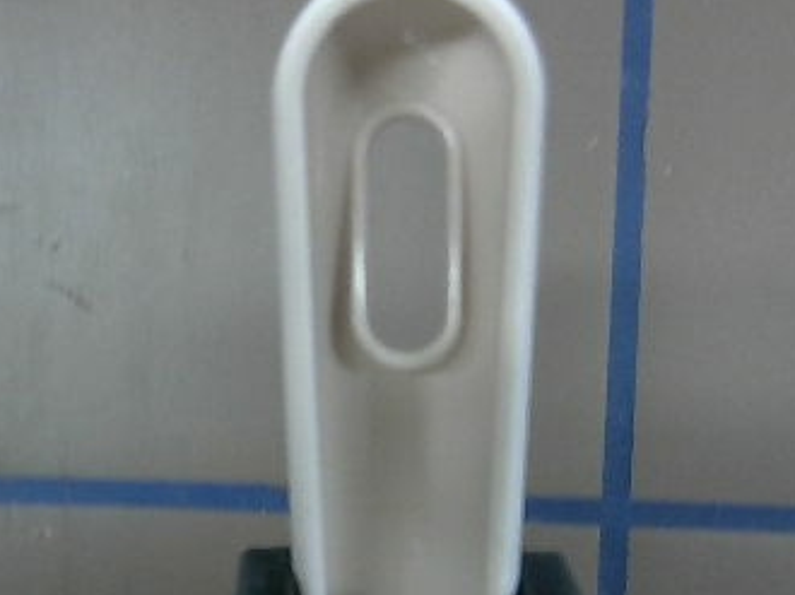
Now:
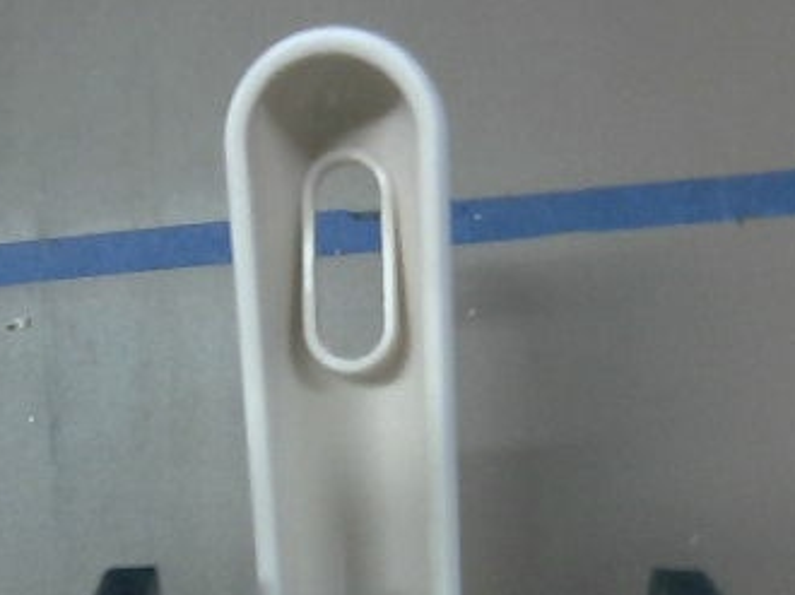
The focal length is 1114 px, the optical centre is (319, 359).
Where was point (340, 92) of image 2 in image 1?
moved
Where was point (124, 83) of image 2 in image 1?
[128, 379]
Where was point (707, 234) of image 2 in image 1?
hidden
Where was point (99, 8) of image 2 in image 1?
[114, 323]
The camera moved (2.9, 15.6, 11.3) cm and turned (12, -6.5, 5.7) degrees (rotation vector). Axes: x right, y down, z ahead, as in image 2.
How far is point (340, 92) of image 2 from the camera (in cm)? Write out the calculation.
In image 1: it moved, so can't triangulate
Depth by eye ≈ 17.0 cm
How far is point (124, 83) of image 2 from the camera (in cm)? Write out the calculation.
In image 1: (128, 379)
Lens distortion: small
With the camera's turn undone = (128, 379) rotated by (-12, 6.5, -5.7) degrees = (268, 628)
Parallax in y = 628 − 83 = 545 px
Pixels from centre = 628 − 359 = 269 px
Depth = (focal length × move down − pixels from centre × move ahead) ÷ parallax = (1114 × 15.6 − 269 × 11.3) ÷ 545 = (17378.4 − 3039.7) ÷ 545 = 14338.7 ÷ 545 = 26.3 cm
